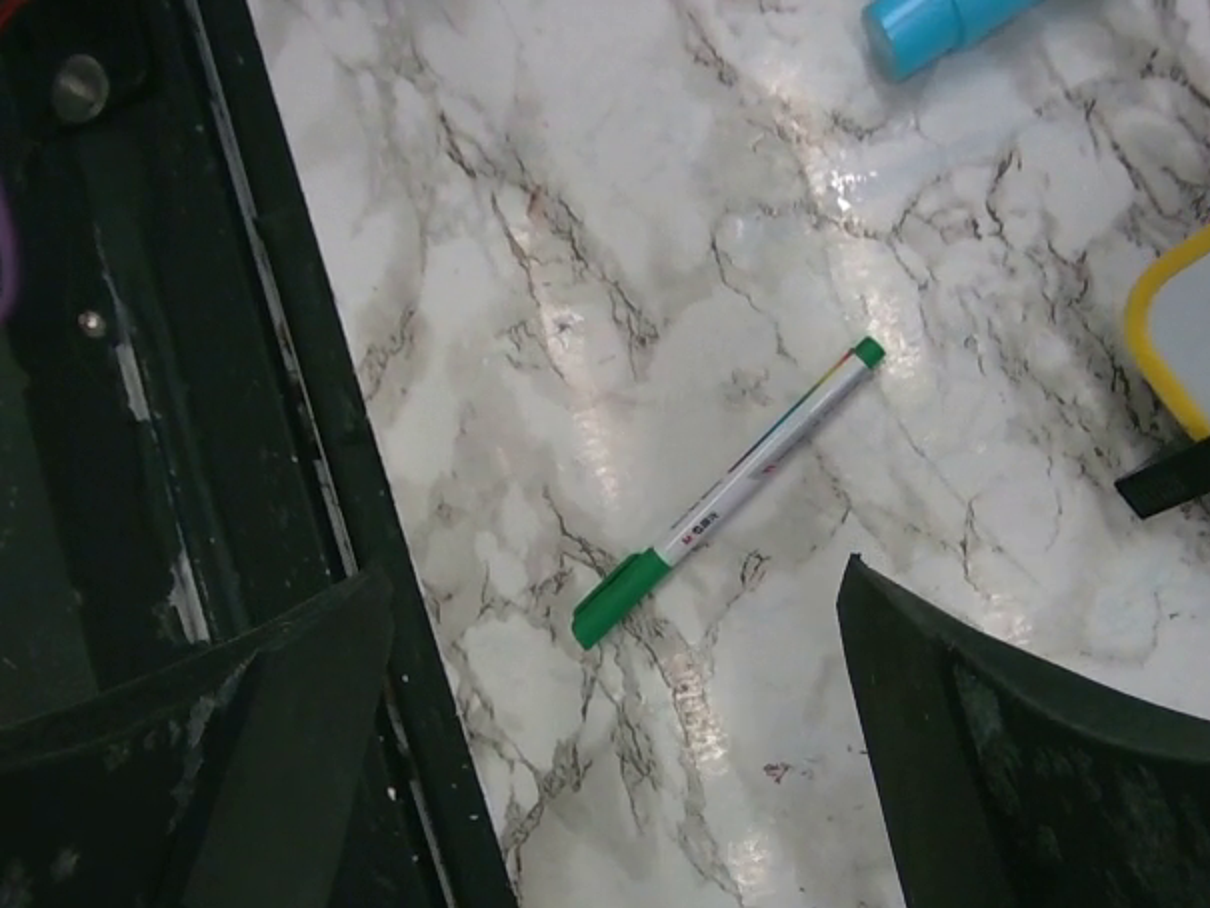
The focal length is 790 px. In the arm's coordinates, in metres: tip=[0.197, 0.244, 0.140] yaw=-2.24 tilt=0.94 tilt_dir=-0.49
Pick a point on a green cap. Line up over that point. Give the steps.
Green cap: at (643, 571)
Spot straight below the gripper: (713, 558)
Gap right in the picture ≈ -0.023 m
Gap up in the picture ≈ -0.004 m
Picture right, in the arm's axes = (cos(yaw), sin(yaw)) = (cos(-2.24), sin(-2.24)) = (-0.620, -0.784)
Picture up, in the arm's axes = (-sin(yaw), cos(yaw)) = (0.784, -0.620)
Move = gap right · picture right + gap up · picture up = -0.023 · (-0.620, -0.784) + (-0.004) · (0.784, -0.620) = (0.011, 0.021) m
New position = tip + move = (0.197, 0.244) + (0.011, 0.021) = (0.208, 0.265) m
Length of the move = √(0.011² + 0.021²) = 0.024 m
Lined up to begin with (within 0.02 m)? 0.024 ≥ 0.02, so no
